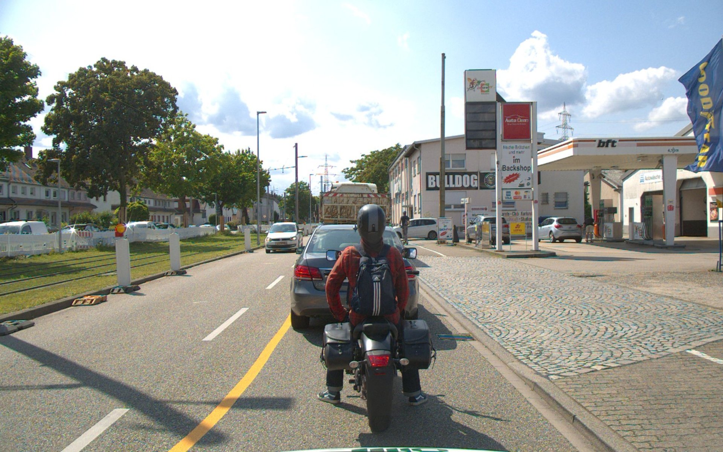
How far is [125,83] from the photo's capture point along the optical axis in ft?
132

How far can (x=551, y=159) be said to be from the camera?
3185 centimetres

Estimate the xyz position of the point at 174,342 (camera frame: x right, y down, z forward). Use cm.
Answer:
(-251, 149, 792)

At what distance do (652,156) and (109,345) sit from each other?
29.1 meters

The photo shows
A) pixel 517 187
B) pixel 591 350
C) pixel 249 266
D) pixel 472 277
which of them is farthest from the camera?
pixel 517 187

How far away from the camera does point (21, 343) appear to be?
833 centimetres

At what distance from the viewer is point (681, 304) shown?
9972 mm

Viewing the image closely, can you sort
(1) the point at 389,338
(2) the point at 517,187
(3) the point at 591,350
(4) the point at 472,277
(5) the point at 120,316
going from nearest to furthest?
(1) the point at 389,338, (3) the point at 591,350, (5) the point at 120,316, (4) the point at 472,277, (2) the point at 517,187

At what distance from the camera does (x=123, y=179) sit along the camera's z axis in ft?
137

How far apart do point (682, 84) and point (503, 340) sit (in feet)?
42.8

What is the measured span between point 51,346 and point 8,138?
782 inches

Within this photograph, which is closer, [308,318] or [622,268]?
[308,318]

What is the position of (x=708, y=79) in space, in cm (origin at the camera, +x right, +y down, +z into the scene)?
(946, -377, 1687)

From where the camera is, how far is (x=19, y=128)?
81.0 ft

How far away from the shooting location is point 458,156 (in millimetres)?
49889

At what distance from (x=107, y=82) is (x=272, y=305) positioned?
33205 millimetres

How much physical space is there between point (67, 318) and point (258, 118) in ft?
106

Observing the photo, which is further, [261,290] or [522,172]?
[522,172]

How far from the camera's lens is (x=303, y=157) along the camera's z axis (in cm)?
6969

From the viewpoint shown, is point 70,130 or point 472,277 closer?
point 472,277

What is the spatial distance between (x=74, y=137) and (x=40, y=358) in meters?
35.8

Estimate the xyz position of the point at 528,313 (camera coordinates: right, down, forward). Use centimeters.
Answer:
(260, 140, 984)

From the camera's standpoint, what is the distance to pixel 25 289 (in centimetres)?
1522
